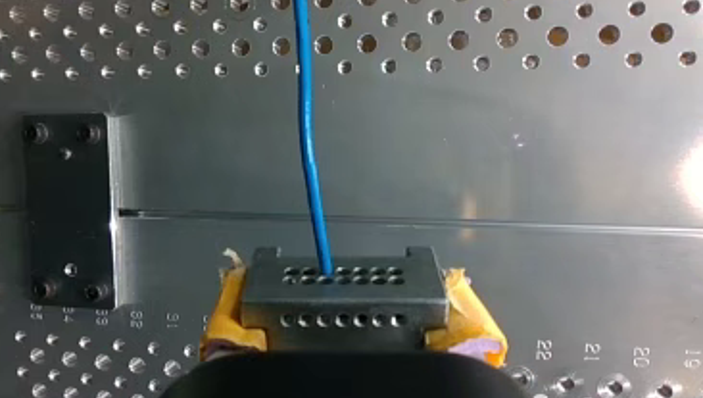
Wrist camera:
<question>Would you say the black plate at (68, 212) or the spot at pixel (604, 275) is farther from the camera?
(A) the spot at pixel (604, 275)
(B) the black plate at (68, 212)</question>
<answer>B</answer>
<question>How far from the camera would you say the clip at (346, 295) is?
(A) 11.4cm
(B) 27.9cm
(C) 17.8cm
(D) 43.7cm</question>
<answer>A</answer>
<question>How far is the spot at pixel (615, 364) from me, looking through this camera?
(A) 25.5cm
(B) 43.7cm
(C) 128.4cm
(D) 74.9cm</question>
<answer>A</answer>
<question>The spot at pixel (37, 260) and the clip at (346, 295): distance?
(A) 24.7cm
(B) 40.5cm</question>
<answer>A</answer>
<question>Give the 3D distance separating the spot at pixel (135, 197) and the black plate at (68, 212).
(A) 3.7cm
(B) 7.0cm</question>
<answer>A</answer>
